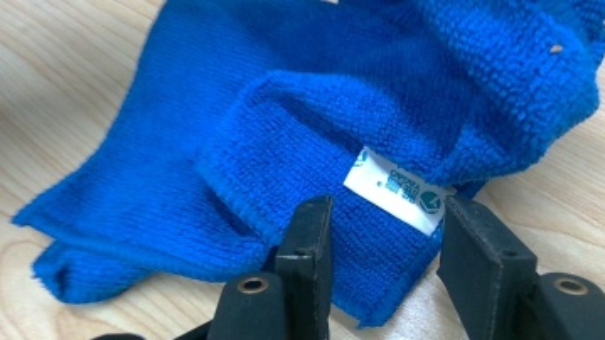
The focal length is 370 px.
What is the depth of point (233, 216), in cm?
11.0
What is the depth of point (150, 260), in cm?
12.0
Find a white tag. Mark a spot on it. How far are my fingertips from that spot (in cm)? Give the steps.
Where the fingertips would meet: at (385, 223), depth ≈ 11.2 cm
White tag: at (390, 187), depth ≈ 12.1 cm
Forward = object depth - fingertip depth = 12.1 - 11.2 = 0.9 cm
Right of the fingertips ≈ 0.2 cm
Down from the fingertips ≈ -1.1 cm
Straight-line distance = √(forward² + right² + down²) = √(0.9² + 0.2² + (-1.1)²) = 1.4 cm
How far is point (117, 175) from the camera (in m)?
0.141
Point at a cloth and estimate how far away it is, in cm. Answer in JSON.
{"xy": [282, 83], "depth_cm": 13.1}
